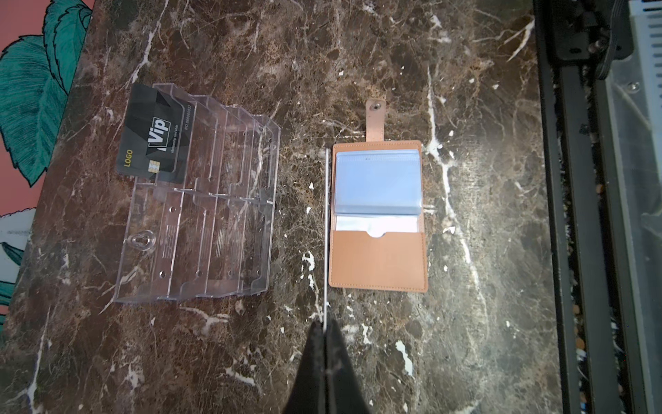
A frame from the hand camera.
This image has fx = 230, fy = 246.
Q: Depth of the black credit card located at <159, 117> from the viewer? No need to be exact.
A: ~24 cm
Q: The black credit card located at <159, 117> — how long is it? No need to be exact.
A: ~9 cm
